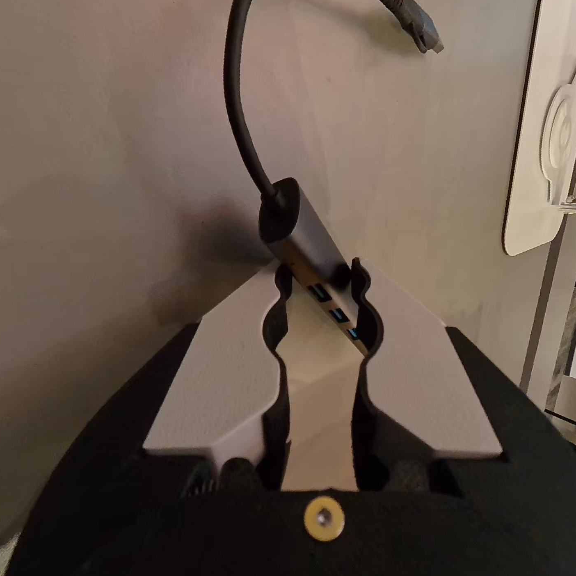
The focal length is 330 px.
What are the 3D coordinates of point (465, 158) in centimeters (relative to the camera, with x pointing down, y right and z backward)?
(-9.3, 12.8, -22.5)

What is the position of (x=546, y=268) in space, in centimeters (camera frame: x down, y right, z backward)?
(-2.5, 33.7, -39.4)

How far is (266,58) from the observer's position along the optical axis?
0.424 feet

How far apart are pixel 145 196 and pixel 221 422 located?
8.3 centimetres

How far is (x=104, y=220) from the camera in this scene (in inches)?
4.41

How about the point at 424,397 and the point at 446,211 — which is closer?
the point at 424,397

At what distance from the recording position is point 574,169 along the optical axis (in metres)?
0.374

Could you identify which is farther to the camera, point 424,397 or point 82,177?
point 82,177

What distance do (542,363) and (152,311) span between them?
596mm

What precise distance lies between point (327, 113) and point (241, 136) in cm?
7.1

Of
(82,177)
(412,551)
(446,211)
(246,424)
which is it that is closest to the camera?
(412,551)

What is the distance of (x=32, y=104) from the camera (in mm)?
97

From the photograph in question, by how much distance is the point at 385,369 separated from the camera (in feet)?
0.255

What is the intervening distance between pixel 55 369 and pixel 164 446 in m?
0.069

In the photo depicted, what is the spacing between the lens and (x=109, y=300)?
0.118 metres

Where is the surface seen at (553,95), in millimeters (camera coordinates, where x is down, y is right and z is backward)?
(-177, 246, -281)

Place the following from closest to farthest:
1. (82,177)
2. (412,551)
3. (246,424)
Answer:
(412,551) < (246,424) < (82,177)

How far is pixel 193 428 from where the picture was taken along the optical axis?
0.069 meters

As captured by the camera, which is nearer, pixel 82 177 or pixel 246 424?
pixel 246 424

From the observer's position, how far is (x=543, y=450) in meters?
0.058

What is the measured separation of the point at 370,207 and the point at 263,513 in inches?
6.34

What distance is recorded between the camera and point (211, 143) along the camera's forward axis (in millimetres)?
125
